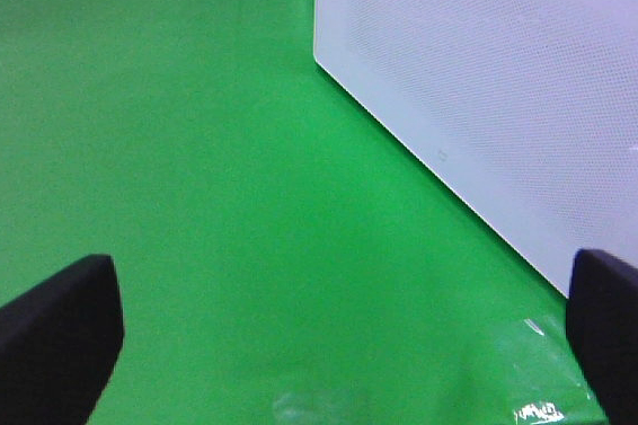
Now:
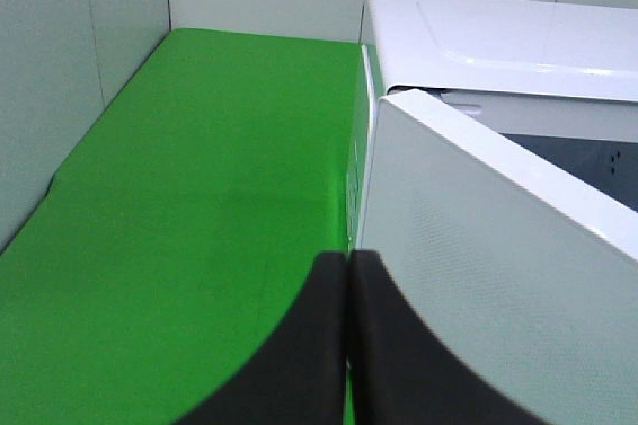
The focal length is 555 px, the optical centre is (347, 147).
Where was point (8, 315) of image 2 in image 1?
[15, 41]
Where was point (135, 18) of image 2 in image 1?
out of view
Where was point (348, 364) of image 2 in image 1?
on the gripper
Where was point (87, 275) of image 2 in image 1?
[78, 11]
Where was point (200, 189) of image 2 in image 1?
out of view
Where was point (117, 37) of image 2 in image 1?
out of view
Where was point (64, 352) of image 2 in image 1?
[72, 65]
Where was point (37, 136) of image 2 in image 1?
out of view
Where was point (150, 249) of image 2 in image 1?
out of view
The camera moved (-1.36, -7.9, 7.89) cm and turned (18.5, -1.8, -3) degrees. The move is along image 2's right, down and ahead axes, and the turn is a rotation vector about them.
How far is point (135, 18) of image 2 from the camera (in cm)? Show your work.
Same point in image 1: out of view, so can't triangulate
Estimated depth ≈ 83.4 cm
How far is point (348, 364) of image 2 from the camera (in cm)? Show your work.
Same point in image 1: it moves with the camera, so can't triangulate
Estimated depth ≈ 10.3 cm
